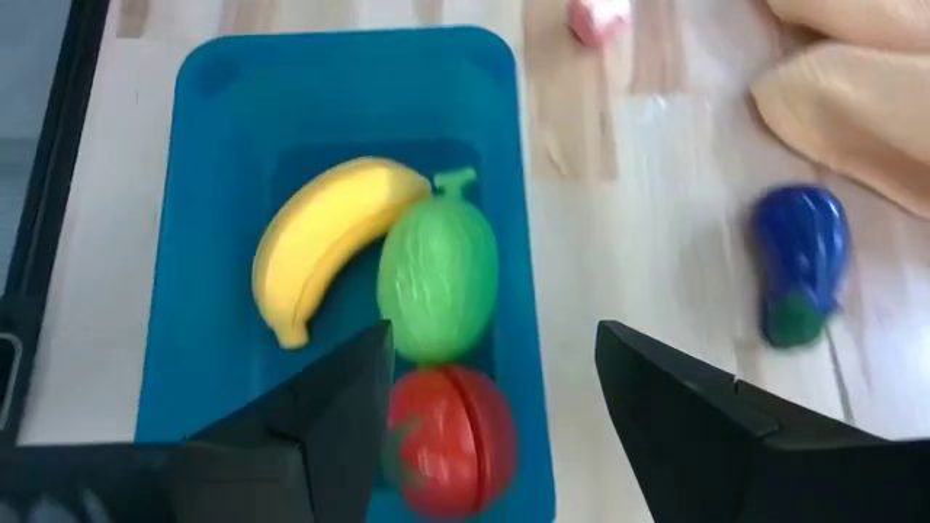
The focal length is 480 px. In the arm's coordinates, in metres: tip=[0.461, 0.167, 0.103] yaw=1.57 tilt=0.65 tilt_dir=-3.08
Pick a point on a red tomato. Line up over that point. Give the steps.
Red tomato: at (454, 433)
Spot straight below the gripper: (500, 362)
Offset right in the picture ~ -0.016 m
Offset up in the picture ~ -0.024 m
Picture right, in the arm's axes = (cos(yaw), sin(yaw)) = (cos(1.57), sin(1.57)) = (0.001, 1.000)
Picture up, in the arm's axes = (-sin(yaw), cos(yaw)) = (-1.000, 0.001)
Move = offset right * picture right + offset up * picture up = -0.016 * (0.001, 1.000) + (-0.024) * (-1.000, 0.001) = (0.024, -0.016) m
New position = tip + move = (0.461, 0.167) + (0.024, -0.016) = (0.485, 0.151) m
Distance to move = sqrt(0.024**2 + (-0.016)**2) = 0.029 m
Lined up already (within 0.02 m)? 0.029 >= 0.02, so no
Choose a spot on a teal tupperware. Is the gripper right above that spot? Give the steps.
Teal tupperware: at (218, 173)
Spot straight below the gripper: (500, 362)
Offset right in the picture ~ -0.113 m
Offset up in the picture ~ 0.075 m
Picture right, in the arm's axes = (cos(yaw), sin(yaw)) = (cos(1.57), sin(1.57)) = (0.001, 1.000)
Picture up, in the arm's axes = (-sin(yaw), cos(yaw)) = (-1.000, 0.001)
Move = offset right * picture right + offset up * picture up = -0.113 * (0.001, 1.000) + 0.075 * (-1.000, 0.001) = (-0.075, -0.113) m
New position = tip + move = (0.461, 0.167) + (-0.075, -0.113) = (0.386, 0.054) m
Distance to move = sqrt((-0.075)**2 + (-0.113)**2) = 0.136 m
Lined up (within 0.02 m)? 0.136 >= 0.02, so no
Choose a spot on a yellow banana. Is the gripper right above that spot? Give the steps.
Yellow banana: at (327, 238)
Spot straight below the gripper: (500, 362)
Offset right in the picture ~ -0.069 m
Offset up in the picture ~ 0.050 m
Picture right, in the arm's axes = (cos(yaw), sin(yaw)) = (cos(1.57), sin(1.57)) = (0.001, 1.000)
Picture up, in the arm's axes = (-sin(yaw), cos(yaw)) = (-1.000, 0.001)
Move = offset right * picture right + offset up * picture up = -0.069 * (0.001, 1.000) + 0.050 * (-1.000, 0.001) = (-0.050, -0.069) m
New position = tip + move = (0.461, 0.167) + (-0.050, -0.069) = (0.411, 0.098) m
Distance to move = sqrt((-0.050)**2 + (-0.069)**2) = 0.085 m
Lined up (within 0.02 m)? 0.085 >= 0.02, so no
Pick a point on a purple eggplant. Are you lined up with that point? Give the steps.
Purple eggplant: at (799, 262)
Spot straight below the gripper: (500, 362)
Offset right in the picture ~ 0.128 m
Offset up in the picture ~ 0.043 m
Picture right, in the arm's axes = (cos(yaw), sin(yaw)) = (cos(1.57), sin(1.57)) = (0.001, 1.000)
Picture up, in the arm's axes = (-sin(yaw), cos(yaw)) = (-1.000, 0.001)
Move = offset right * picture right + offset up * picture up = 0.128 * (0.001, 1.000) + 0.043 * (-1.000, 0.001) = (-0.043, 0.128) m
New position = tip + move = (0.461, 0.167) + (-0.043, 0.128) = (0.418, 0.295) m
Distance to move = sqrt((-0.043)**2 + 0.128**2) = 0.135 m
Lined up (within 0.02 m)? 0.135 >= 0.02, so no
